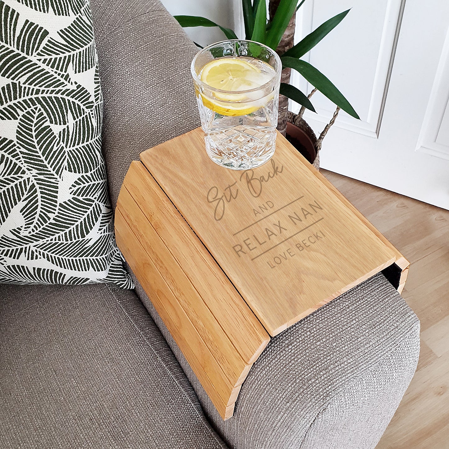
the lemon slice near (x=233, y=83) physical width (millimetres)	57
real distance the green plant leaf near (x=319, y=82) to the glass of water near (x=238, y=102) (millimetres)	277
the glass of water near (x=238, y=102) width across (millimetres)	80
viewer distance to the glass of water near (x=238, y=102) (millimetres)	617
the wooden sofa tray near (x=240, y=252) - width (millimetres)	267
